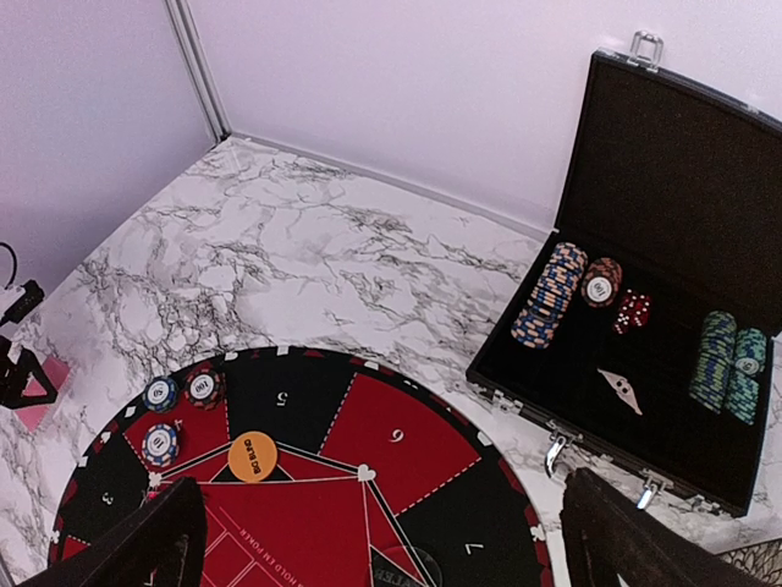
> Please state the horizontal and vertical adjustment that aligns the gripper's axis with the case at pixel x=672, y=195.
27.7 centimetres to the right; 2.6 centimetres up
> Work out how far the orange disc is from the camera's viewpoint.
35.4 centimetres
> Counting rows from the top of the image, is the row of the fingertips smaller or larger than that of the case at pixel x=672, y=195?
larger
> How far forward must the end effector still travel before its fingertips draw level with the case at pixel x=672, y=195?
27.1 centimetres
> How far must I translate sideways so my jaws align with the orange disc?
11.6 centimetres to the left
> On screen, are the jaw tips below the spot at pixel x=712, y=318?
yes
